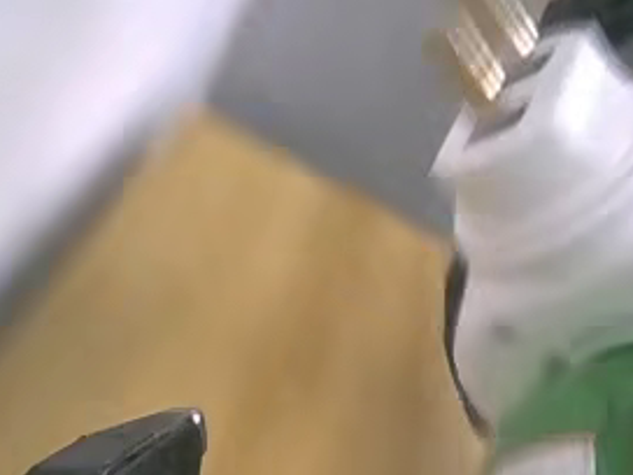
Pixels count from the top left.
Would you say the surface at x=210, y=133 is behind the surface at x=336, y=296, depth-wise, from the camera's view? Yes
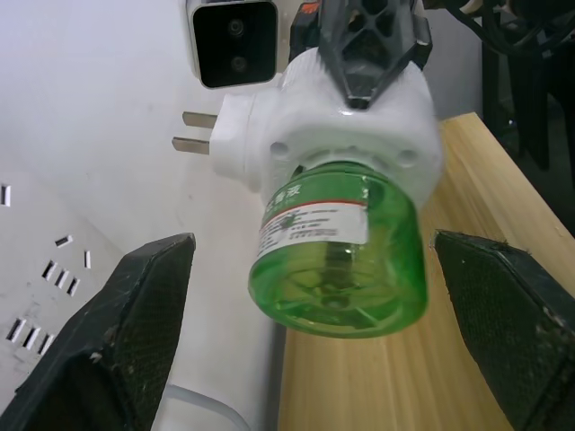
Would you say the surface at x=517, y=337 is behind the surface at x=44, y=285, depth-wise, from the camera's view? No
